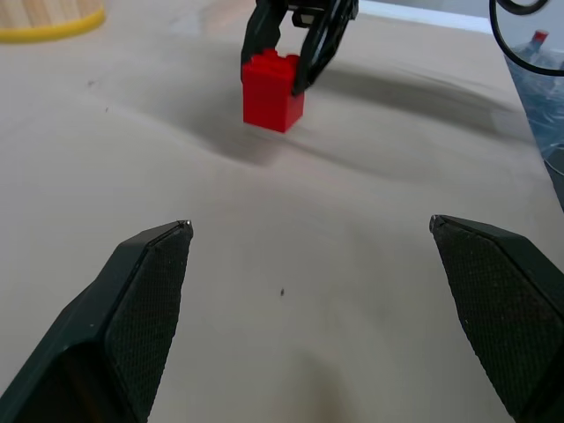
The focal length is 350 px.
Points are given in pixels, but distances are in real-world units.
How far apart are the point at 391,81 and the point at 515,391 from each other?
349mm

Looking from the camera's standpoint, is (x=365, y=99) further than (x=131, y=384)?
Yes

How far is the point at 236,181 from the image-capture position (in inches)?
9.02

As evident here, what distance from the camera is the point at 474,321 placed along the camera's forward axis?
0.265 ft

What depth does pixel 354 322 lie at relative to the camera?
159 millimetres

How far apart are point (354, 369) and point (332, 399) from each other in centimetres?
1.5

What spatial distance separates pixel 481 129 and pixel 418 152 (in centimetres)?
8.6

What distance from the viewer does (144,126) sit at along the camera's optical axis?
0.270 m

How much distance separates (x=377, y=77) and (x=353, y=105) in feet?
0.257

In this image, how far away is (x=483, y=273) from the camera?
7.8cm

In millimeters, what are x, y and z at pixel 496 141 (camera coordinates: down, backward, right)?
(-61, -292, 182)

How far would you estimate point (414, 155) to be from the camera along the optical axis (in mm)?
265

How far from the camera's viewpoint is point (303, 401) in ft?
0.443

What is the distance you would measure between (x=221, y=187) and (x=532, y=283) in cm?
18.4

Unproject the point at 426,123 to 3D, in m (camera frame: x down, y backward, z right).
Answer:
(-0.078, -0.303, 0.126)

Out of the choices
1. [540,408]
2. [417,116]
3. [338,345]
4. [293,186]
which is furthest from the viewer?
[417,116]

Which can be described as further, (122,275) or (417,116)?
(417,116)

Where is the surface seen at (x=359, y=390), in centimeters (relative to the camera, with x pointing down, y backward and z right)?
(7.1, -13.8, 3.1)

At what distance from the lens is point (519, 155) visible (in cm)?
27.9

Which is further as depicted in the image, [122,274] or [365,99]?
[365,99]

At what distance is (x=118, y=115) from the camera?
0.912 ft

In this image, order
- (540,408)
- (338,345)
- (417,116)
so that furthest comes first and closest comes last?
1. (417,116)
2. (338,345)
3. (540,408)
